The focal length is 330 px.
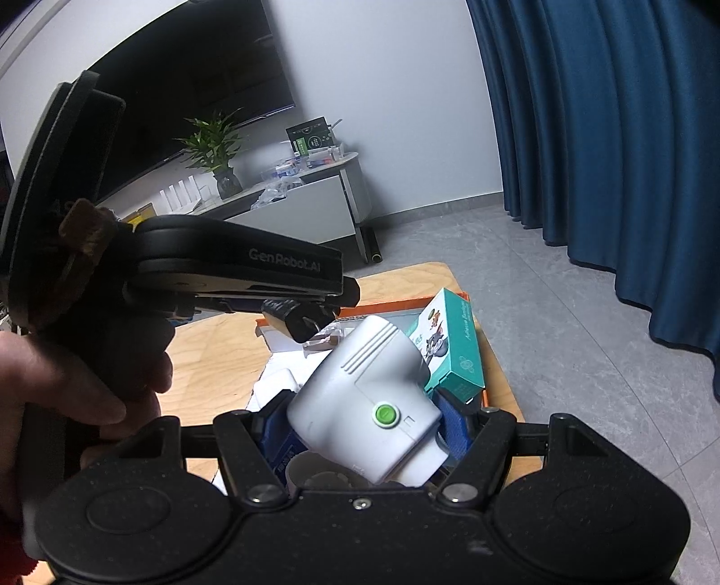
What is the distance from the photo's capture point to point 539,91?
2.767ft

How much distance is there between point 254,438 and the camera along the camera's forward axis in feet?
0.304

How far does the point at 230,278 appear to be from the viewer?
10.0 centimetres

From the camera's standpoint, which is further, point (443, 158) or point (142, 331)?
point (443, 158)

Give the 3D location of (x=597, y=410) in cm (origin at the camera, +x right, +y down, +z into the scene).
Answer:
(51.5, 20.5, 59.1)

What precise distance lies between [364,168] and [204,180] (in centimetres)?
80.3

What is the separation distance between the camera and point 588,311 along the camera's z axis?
2.763ft

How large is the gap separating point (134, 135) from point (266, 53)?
0.780 meters

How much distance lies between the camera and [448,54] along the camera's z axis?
1176 millimetres

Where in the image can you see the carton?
[455,351]

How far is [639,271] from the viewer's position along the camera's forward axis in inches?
28.72

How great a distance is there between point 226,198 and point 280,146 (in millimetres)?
382

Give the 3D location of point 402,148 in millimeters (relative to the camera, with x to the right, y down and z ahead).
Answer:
(184, -816, 1475)

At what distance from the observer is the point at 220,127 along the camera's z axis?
1.159 m

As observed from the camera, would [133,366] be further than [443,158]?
No

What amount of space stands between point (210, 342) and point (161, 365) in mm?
366

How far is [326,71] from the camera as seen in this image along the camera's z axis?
123.3 centimetres

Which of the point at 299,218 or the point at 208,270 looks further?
the point at 299,218
